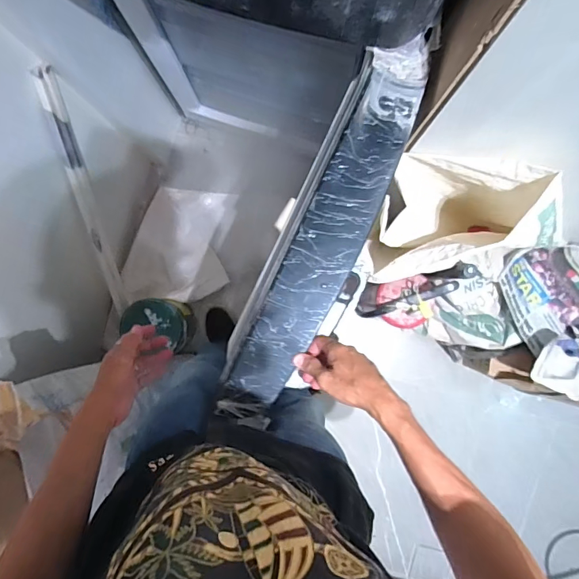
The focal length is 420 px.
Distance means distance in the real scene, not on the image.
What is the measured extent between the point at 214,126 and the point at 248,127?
139 millimetres

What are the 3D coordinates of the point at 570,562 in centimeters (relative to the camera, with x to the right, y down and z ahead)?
(92.3, 89.6, 139.6)

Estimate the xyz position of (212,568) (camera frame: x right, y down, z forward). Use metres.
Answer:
(-0.045, 0.164, 0.250)

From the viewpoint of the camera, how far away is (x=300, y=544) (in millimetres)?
272

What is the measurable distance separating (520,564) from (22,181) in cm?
96.9

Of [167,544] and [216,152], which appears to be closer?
[167,544]

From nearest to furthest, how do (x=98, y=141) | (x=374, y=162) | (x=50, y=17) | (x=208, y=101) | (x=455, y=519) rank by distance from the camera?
1. (x=455, y=519)
2. (x=374, y=162)
3. (x=50, y=17)
4. (x=98, y=141)
5. (x=208, y=101)

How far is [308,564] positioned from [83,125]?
1019 mm

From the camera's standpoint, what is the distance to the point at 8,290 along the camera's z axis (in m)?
0.870

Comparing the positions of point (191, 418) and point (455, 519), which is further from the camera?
point (191, 418)

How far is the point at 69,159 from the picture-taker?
3.038ft

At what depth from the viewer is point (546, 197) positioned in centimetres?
61.9

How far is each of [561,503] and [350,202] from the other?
1410 millimetres

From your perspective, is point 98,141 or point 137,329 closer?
point 137,329

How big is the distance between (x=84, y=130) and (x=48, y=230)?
248 millimetres

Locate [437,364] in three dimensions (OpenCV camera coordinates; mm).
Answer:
(475, 241, 1360)

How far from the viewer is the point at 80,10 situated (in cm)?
81.1

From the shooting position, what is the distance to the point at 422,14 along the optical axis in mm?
502

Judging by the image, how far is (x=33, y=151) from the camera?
0.834 meters

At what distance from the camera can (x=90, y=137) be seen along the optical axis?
100.8 centimetres

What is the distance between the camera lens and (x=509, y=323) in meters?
1.114

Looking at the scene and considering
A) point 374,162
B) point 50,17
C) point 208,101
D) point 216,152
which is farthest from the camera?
point 216,152

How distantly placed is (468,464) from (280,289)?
3.763ft
